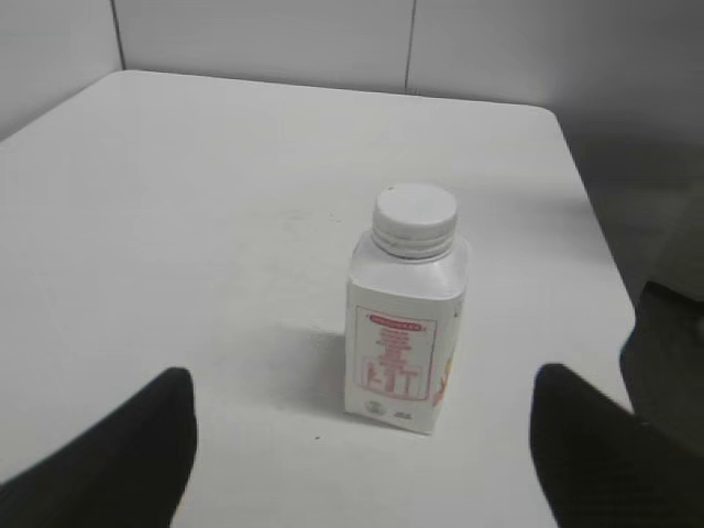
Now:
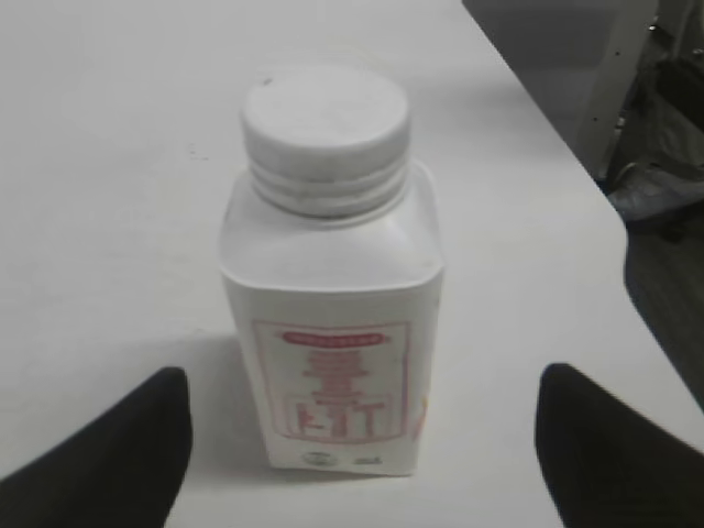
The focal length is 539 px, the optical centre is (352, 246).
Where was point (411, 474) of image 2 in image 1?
[430, 434]
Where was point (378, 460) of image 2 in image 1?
[409, 416]
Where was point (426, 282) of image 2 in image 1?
[449, 299]
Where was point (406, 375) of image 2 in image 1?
[433, 356]
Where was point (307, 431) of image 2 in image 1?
[371, 384]
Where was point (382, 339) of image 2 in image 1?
[421, 328]
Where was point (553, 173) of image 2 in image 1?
[589, 274]
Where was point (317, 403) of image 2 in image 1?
[380, 363]
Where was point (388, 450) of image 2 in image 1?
[417, 410]
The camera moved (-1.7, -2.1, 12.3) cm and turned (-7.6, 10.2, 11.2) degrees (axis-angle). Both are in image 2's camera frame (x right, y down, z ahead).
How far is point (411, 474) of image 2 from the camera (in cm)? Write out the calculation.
Match in image 1: (430, 434)
Lens distortion: small
Corrected for the turn = (430, 434) rotated by (7.6, -10.2, -11.2) degrees = (359, 347)
Parallax in y = 347 − 474 = -127 px
Pixels from centre = 347 − 246 = 101 px
Depth = (focal length × move down − pixels from centre × move ahead) ÷ parallax = (539 × (-2.1) − 101 × 12.3) ÷ (-127) = (-1131.9 − 1242.3) ÷ (-127) = -2374.2 ÷ (-127) = 18.7 cm
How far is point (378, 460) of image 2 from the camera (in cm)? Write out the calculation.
Match in image 1: (409, 416)
Lens distortion: small
Corrected for the turn = (409, 416) rotated by (7.6, -10.2, -11.2) degrees = (337, 335)
Parallax in y = 335 − 460 = -125 px
Pixels from centre = 335 − 246 = 89 px
Depth = (focal length × move down − pixels from centre × move ahead) ÷ parallax = (539 × (-2.1) − 89 × 12.3) ÷ (-125) = (-1131.9 − 1094.7) ÷ (-125) = -2226.6 ÷ (-125) = 17.8 cm
